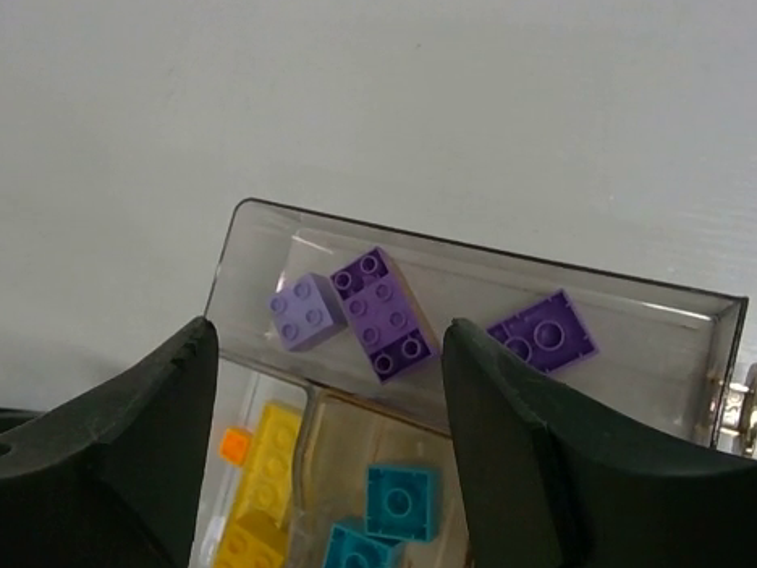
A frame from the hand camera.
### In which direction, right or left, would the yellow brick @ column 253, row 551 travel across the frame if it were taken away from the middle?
left

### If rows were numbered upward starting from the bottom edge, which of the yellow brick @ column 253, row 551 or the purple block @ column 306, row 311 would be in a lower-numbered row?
the yellow brick

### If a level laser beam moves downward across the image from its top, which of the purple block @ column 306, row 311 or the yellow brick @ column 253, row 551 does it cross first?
the purple block

